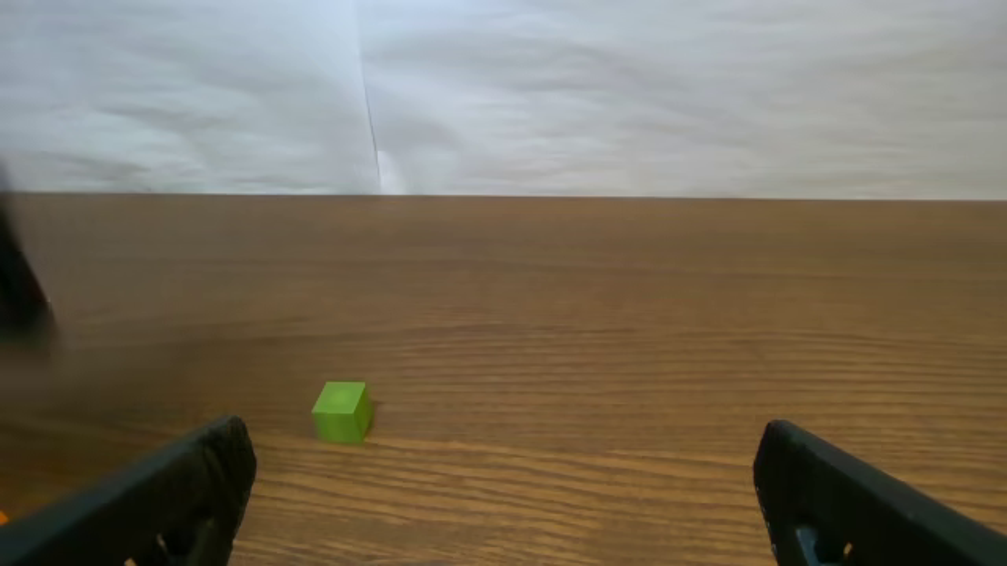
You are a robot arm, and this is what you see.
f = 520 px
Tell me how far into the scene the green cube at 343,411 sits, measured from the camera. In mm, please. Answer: 309
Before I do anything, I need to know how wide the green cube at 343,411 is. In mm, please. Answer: 36
